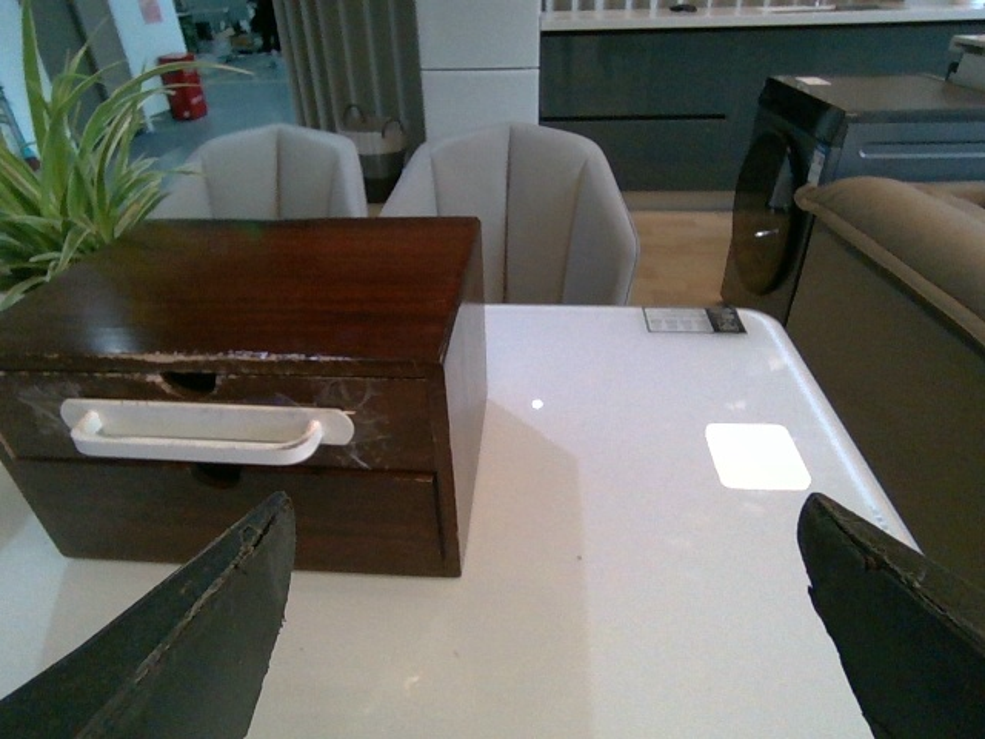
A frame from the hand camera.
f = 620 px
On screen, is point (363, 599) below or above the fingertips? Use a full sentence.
In the camera image, point (363, 599) is below the fingertips.
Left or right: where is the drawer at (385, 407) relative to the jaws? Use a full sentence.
To center on the drawer at (385, 407), the arm must translate left.
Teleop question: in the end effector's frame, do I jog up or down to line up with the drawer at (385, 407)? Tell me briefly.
It's down in the gripper's frame.
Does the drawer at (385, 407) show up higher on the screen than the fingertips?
Yes.
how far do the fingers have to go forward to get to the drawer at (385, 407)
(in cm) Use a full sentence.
The gripper's remaining advance to be level with the drawer at (385, 407) is 26.0 centimeters.
